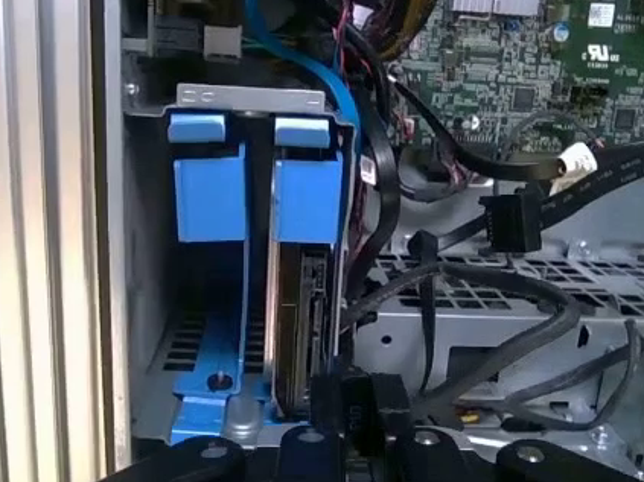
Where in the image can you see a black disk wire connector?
(361, 399)

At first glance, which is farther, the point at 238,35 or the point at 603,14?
the point at 603,14

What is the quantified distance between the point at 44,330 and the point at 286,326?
0.213 meters

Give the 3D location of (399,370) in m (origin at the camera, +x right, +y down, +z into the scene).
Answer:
(0.034, 0.057, 0.269)

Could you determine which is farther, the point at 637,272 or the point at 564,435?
the point at 637,272

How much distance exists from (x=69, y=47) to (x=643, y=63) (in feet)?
0.999

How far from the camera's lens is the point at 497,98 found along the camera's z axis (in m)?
0.317

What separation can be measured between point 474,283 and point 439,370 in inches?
1.97

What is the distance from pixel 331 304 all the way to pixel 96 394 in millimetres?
228

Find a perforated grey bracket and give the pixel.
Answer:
(548, 275)

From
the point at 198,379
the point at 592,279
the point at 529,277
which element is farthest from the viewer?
the point at 592,279

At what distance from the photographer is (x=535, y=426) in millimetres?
260

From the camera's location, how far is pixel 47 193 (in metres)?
0.330

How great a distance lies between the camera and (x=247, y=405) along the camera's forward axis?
22.4cm

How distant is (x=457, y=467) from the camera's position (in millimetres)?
102

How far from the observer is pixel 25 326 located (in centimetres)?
35.1

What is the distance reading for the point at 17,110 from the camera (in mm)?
317

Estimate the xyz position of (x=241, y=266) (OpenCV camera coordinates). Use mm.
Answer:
(-45, 14, 337)

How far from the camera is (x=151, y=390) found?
23.2 cm
